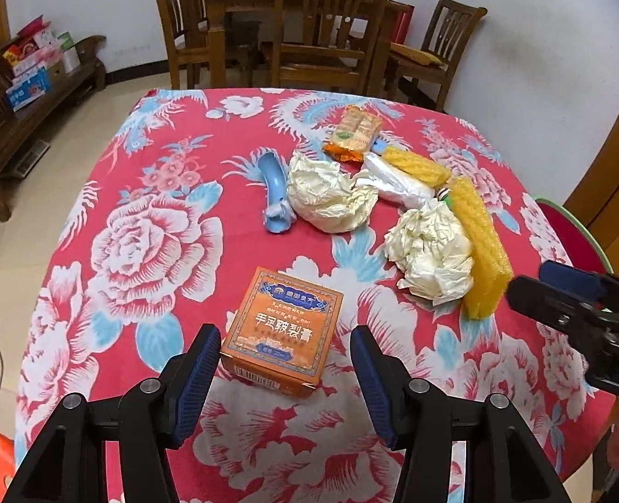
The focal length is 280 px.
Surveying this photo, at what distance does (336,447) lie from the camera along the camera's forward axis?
128 millimetres

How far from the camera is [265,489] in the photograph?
10.8 centimetres

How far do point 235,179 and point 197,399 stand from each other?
7.95 inches

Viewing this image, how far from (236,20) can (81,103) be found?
1.449m

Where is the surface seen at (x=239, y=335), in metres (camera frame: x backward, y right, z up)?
(-0.114, -0.030, -0.035)

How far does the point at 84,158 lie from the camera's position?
1.116m

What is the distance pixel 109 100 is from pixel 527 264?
8.226ft

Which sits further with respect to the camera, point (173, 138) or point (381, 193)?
point (173, 138)

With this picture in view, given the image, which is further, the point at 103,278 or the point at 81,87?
the point at 81,87

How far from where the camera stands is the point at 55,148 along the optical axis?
1152 mm

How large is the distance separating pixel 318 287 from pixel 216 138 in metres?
0.231

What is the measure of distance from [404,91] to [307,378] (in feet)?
7.804

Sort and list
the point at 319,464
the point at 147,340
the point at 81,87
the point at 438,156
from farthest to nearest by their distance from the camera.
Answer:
the point at 81,87
the point at 438,156
the point at 147,340
the point at 319,464

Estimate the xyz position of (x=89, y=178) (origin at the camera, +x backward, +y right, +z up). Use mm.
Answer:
(-225, -229, 80)

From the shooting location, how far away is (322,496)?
11.0cm

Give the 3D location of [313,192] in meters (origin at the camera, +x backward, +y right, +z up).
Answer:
(-0.183, 0.003, 0.039)

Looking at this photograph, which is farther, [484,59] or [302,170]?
[484,59]

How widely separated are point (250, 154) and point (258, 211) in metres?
0.083

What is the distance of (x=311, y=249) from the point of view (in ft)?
0.679

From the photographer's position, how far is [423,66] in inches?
48.40

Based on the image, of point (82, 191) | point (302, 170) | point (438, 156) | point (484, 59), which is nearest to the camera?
point (302, 170)

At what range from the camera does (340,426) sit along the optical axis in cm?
13.6

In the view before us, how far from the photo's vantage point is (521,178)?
3.653 ft
